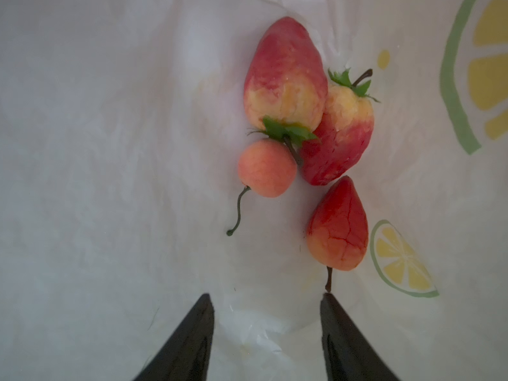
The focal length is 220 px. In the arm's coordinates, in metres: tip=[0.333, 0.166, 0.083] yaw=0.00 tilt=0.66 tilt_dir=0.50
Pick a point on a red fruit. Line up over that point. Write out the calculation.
Red fruit: pixel (336, 238)
Going straight down, the gripper lands at: (207, 246)
Offset right in the image ≈ 0.094 m
Offset up in the image ≈ -0.005 m, after correcting for the viewing angle (in raw pixels, the point is above the landing spot)
Image right, in the arm's axes = (cos(yaw), sin(yaw)) = (cos(0.00), sin(0.00)) = (1.000, 0.000)
Image up, in the arm's axes = (-sin(yaw), cos(yaw)) = (0.000, 1.000)
Move = offset right · image right + offset up · image up = 0.094 · (1.000, 0.000) + (-0.005) · (0.000, 1.000) = (0.094, -0.005) m
New position = tip + move = (0.333, 0.166) + (0.094, -0.005) = (0.427, 0.161) m
Distance to move = √(0.094² + (-0.005)²) = 0.094 m
Lined up already (within 0.02 m)? 0.094 ≥ 0.02, so no
